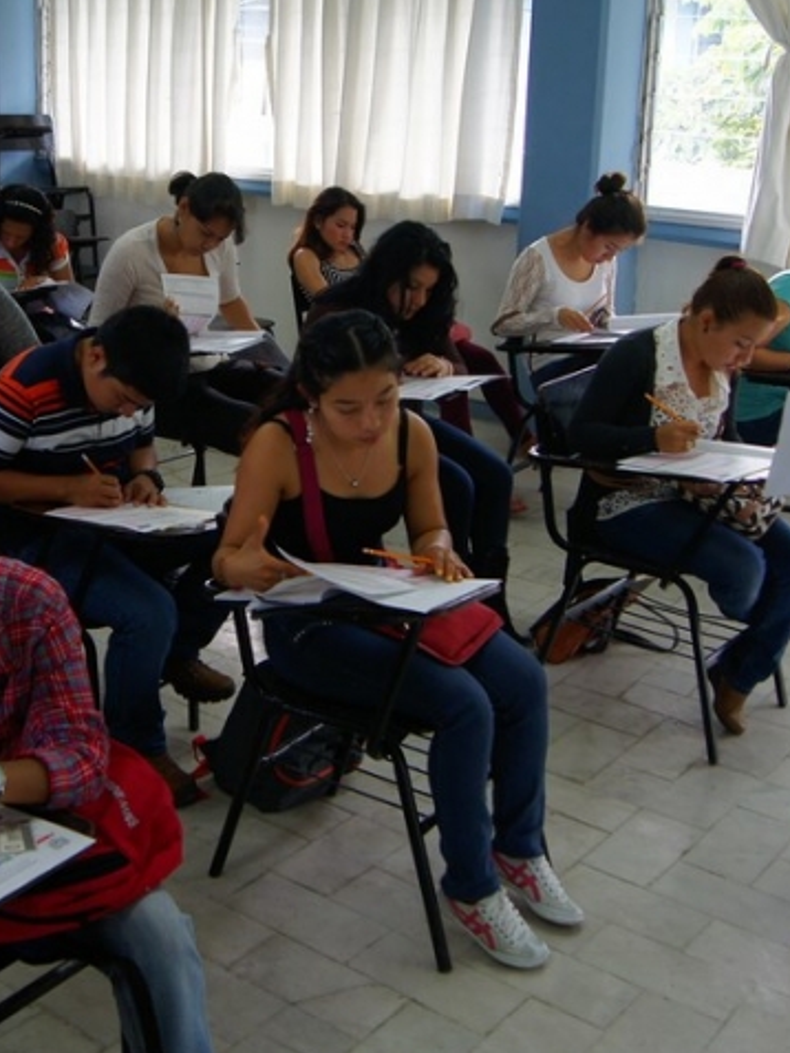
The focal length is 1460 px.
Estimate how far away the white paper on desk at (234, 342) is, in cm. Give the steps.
Edge pixels: (190, 338), (268, 338)
Physical size ≈ 25.7 cm
Size in pixels = 268 − 190 = 78 px
Depth = focal length × physical size / size in pixels = 1460 × 25.7 / 78 = 481.1 cm
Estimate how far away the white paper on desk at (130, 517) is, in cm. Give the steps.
Edge pixels: (47, 516), (217, 521)
Physical size ≈ 35.9 cm
Size in pixels = √((217 − 47)² + (521 − 516)²) = 170 px
Depth = focal length × physical size / size in pixels = 1460 × 35.9 / 170 = 308.3 cm
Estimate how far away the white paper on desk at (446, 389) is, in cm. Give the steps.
Edge pixels: (399, 386), (506, 379)
Physical size ≈ 32.2 cm
Size in pixels = √((506 − 399)² + (386 − 379)²) = 107 px
Depth = focal length × physical size / size in pixels = 1460 × 32.2 / 107 = 439.4 cm
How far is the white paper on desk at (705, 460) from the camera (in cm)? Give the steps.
Edge pixels: (616, 462), (766, 479)
Physical size ≈ 36.8 cm
Size in pixels = √((766 − 616)² + (479 − 462)²) = 151 px
Depth = focal length × physical size / size in pixels = 1460 × 36.8 / 151 = 355.8 cm
